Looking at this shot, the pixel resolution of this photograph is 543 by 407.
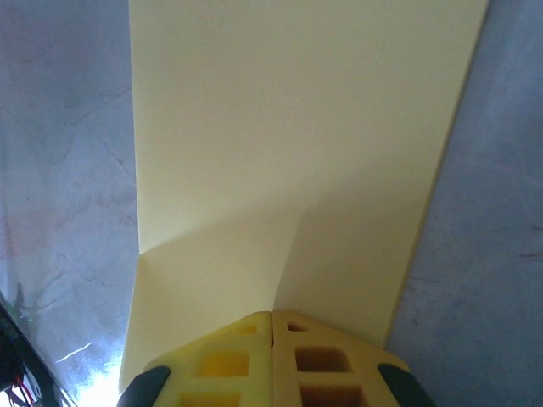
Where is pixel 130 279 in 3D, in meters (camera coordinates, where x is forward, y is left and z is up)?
(0.149, 0.062, -0.033)

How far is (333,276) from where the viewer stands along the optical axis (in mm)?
78

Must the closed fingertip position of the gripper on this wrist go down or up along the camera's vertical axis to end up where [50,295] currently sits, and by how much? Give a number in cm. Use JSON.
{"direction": "down", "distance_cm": 3.2}

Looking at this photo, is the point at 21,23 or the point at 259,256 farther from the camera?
the point at 21,23

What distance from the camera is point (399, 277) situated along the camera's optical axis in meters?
0.067

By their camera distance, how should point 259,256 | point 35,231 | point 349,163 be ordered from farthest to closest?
1. point 35,231
2. point 259,256
3. point 349,163

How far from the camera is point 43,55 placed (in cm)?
15.1

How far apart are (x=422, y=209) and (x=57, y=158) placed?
0.577ft

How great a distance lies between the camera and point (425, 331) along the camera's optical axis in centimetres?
6.6

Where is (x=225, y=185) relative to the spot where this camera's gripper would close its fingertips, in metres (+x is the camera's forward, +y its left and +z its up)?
(0.001, 0.013, 0.041)

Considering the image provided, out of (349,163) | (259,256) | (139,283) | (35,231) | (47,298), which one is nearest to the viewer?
(349,163)

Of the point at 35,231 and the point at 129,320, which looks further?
the point at 35,231

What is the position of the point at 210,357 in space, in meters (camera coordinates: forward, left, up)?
(0.071, 0.012, -0.033)

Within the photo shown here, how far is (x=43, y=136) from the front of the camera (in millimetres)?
175

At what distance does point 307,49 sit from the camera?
0.068 metres

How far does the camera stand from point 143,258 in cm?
13.4

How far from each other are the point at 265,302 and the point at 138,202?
6.5cm

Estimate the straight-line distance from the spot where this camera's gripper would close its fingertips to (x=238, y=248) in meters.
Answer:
0.025

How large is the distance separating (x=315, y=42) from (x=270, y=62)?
0.47 inches

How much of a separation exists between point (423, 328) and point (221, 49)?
7.8 cm

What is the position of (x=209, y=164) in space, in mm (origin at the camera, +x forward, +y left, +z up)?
(96, 17, 11)

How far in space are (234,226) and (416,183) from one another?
0.051 metres

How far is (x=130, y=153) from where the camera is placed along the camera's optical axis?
123 mm

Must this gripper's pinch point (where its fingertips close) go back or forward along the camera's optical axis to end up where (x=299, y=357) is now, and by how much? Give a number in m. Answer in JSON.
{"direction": "back", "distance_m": 0.021}

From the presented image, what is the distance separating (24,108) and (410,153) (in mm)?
209

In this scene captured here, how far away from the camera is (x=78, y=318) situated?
0.213m
